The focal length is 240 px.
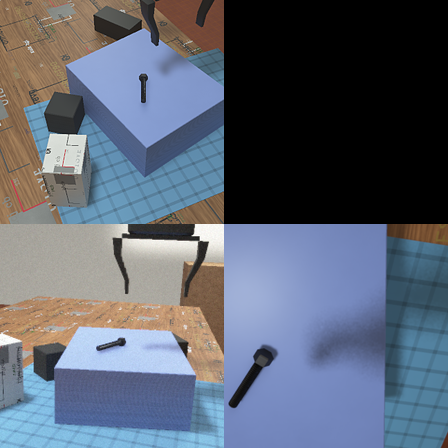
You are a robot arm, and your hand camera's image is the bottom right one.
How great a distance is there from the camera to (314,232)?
0.16m

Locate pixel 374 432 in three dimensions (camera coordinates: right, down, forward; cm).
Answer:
(3.4, 8.7, 22.3)

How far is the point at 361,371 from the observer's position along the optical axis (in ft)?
0.65

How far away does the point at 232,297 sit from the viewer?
0.17 meters

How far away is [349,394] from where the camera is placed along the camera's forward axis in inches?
8.13

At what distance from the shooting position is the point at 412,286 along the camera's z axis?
0.25m

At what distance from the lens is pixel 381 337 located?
188 millimetres

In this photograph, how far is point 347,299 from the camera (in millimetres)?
176

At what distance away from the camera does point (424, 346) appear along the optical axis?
0.921 ft

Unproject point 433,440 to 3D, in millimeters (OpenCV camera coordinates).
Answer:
(129, 140, 334)

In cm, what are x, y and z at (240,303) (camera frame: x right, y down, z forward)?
(-6.9, -2.4, 17.3)

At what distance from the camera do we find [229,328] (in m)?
0.18
